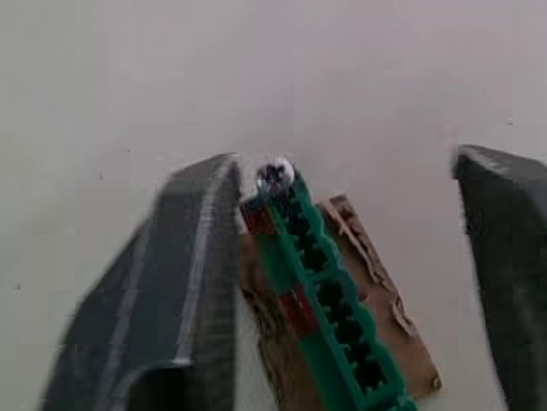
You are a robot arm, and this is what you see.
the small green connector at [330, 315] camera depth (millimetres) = 113
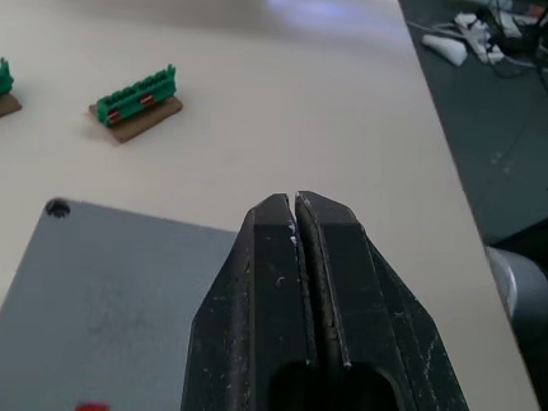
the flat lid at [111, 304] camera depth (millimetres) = 139
